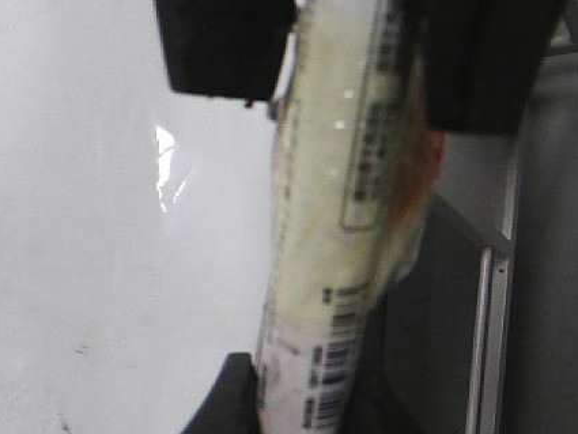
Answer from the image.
Q: Pixel <257, 378> and pixel <36, 212>: which one is nearer to the camera?
A: pixel <257, 378>
Q: What distance separates pixel <257, 378> from pixel <22, 87>? Answer in cm. Just the number.
A: 25
Q: please estimate depth for pixel <76, 139>
Answer in cm. Just the number.
A: 31
Q: How far does pixel <567, 255> lie from the point of view of this shot? Answer in cm. Just the number.
A: 108
